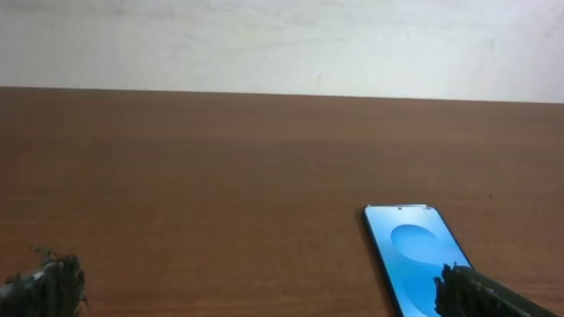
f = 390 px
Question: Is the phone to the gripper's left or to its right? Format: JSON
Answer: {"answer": "right"}

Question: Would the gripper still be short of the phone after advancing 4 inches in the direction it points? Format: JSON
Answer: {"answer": true}

